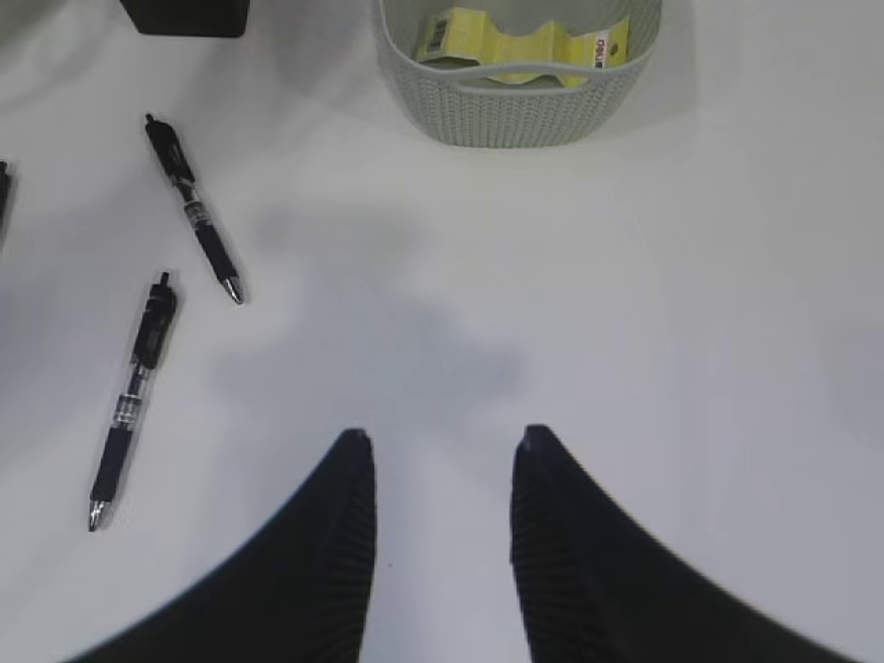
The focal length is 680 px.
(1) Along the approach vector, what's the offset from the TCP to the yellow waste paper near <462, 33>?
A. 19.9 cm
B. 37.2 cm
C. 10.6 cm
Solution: B
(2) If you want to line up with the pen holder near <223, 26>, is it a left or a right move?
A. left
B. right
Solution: A
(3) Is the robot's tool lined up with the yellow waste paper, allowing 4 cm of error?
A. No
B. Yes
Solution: A
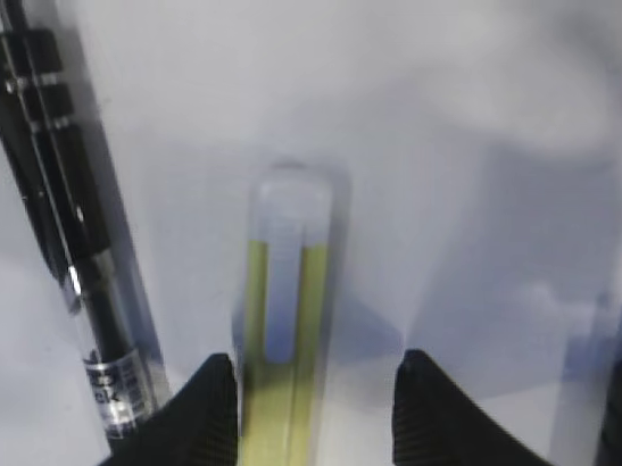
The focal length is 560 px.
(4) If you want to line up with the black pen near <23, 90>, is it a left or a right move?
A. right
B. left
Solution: B
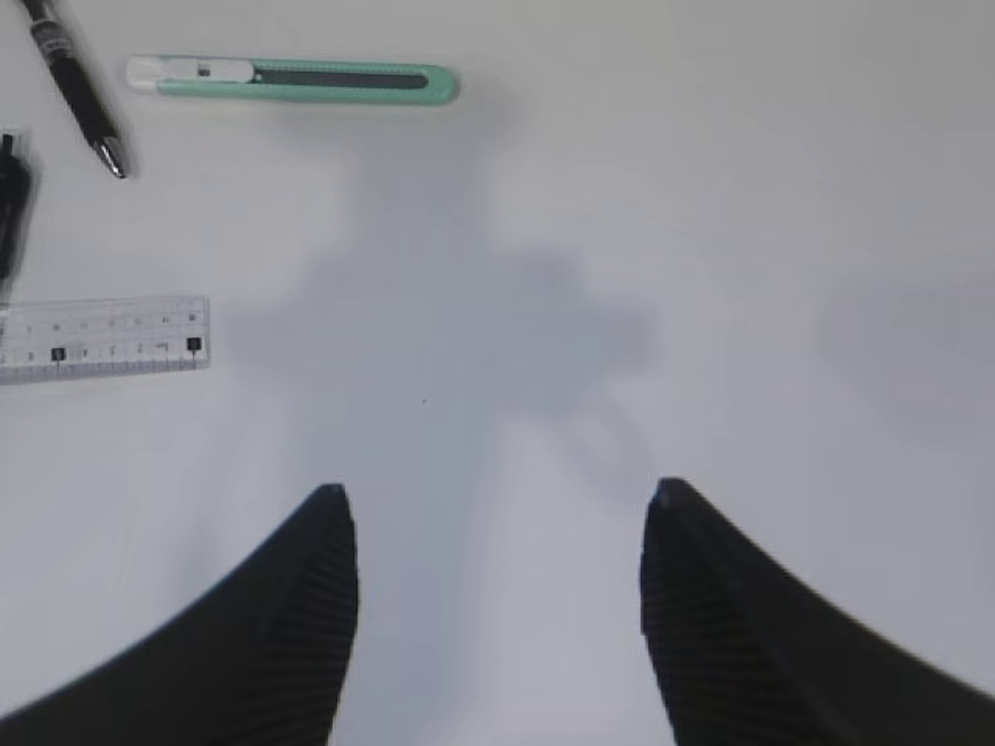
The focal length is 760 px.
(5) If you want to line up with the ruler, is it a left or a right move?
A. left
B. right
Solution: A
